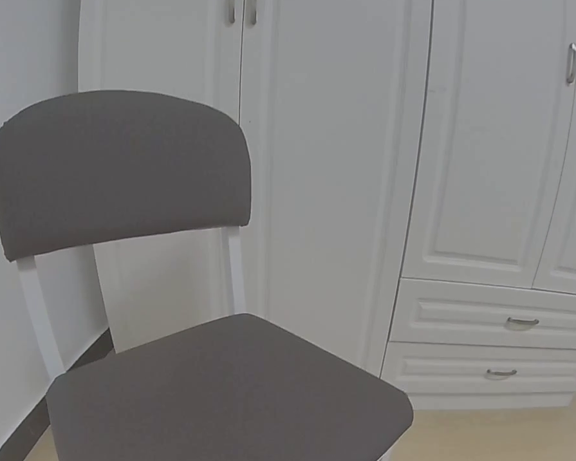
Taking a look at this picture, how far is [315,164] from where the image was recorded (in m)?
0.76

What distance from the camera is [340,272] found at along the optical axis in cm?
81.3

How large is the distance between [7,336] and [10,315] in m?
0.06

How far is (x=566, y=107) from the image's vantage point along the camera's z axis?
69.1 cm

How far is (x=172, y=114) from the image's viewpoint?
493 mm

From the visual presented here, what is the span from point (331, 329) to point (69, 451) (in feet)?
2.25

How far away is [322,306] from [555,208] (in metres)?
0.68

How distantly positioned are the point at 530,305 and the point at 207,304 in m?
0.90

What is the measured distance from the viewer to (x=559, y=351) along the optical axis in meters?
0.82

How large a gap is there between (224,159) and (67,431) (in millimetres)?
446

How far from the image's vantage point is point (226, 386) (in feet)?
1.24

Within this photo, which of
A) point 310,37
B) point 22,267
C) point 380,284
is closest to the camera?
point 22,267

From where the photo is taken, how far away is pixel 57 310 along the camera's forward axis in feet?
2.98

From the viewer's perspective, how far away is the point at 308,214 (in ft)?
2.58

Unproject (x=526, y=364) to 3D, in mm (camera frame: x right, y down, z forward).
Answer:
(752, 373, 837)

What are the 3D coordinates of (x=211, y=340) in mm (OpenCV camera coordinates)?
(-120, 165, 489)

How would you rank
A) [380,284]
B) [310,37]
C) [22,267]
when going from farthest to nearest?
[380,284]
[310,37]
[22,267]

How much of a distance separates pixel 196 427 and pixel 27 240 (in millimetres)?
311

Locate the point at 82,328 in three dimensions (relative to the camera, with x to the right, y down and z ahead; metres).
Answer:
(-0.717, 0.295, 1.014)

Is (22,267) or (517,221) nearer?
(22,267)

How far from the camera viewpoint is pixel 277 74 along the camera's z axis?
727mm

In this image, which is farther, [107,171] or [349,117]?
[349,117]

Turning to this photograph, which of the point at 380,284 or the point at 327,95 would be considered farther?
the point at 380,284
